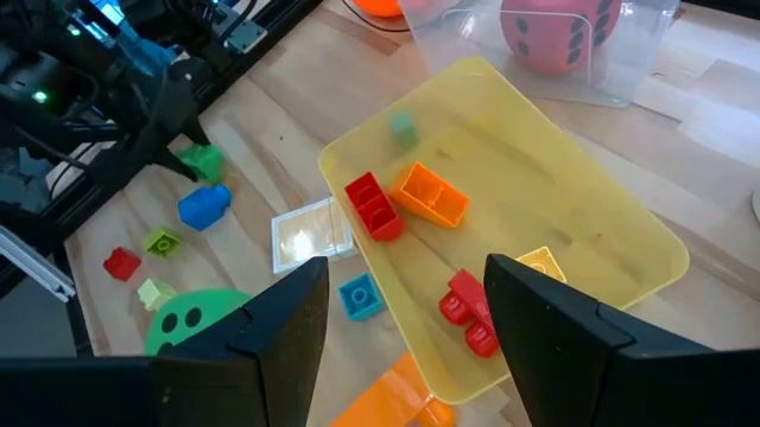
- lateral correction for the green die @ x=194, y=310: 0.17 m to the left
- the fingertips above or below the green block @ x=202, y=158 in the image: below
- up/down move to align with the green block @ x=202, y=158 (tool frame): 0.05 m down
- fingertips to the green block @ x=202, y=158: 0.45 m
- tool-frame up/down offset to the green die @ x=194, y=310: 0.14 m down
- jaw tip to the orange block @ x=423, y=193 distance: 0.25 m
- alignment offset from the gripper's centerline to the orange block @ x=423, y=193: 0.03 m to the right and 0.05 m down
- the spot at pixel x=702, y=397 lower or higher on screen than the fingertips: lower
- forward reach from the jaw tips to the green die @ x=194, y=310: 0.18 m
